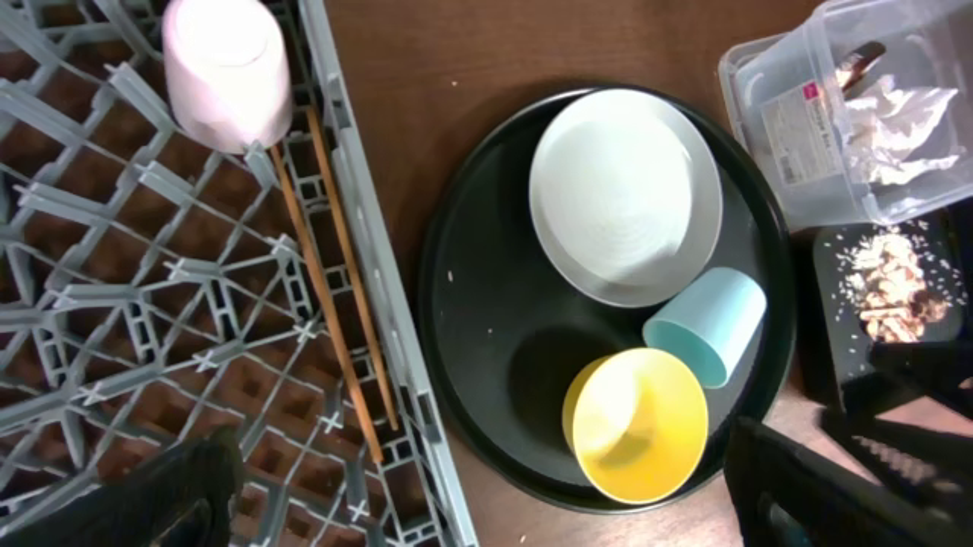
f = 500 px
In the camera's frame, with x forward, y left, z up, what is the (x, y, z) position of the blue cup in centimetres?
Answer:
(37.8, -16.4, -4.2)
